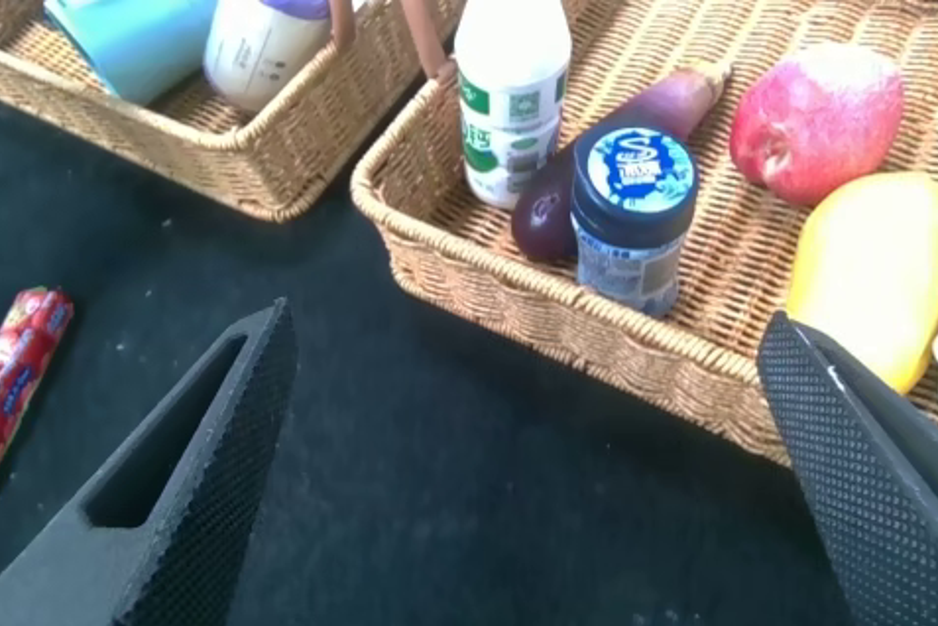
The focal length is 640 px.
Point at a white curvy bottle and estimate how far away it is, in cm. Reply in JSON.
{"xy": [512, 46], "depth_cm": 26.2}
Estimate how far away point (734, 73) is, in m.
0.377
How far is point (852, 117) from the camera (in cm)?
27.4
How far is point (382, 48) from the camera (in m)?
0.392
